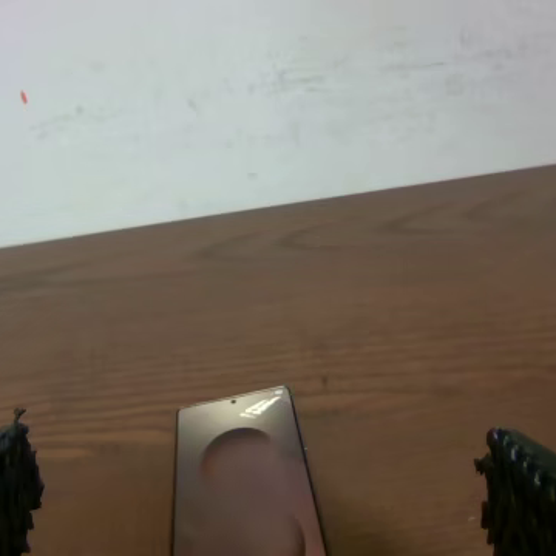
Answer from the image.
offset from gripper axis to the phone near <244, 493>: 0.6in to the left, 6.3in down.
the phone near <244, 493> forward separation from the fingertips along the tool axis: 5.0in.
